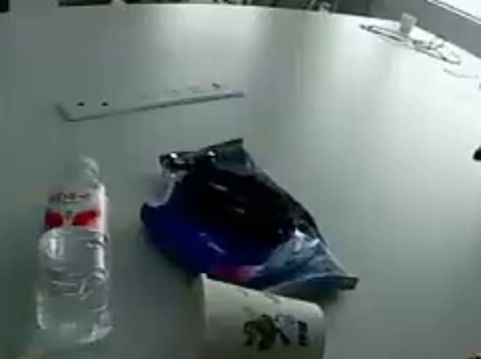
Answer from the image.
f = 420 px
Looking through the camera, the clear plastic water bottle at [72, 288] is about 0.251 m away.
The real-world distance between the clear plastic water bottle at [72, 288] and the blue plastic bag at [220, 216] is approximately 0.138 m.
